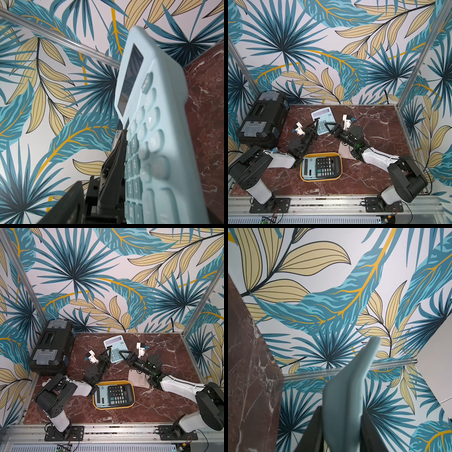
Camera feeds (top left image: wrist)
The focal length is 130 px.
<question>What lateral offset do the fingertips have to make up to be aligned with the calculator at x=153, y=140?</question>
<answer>Right by 1.4 cm.</answer>
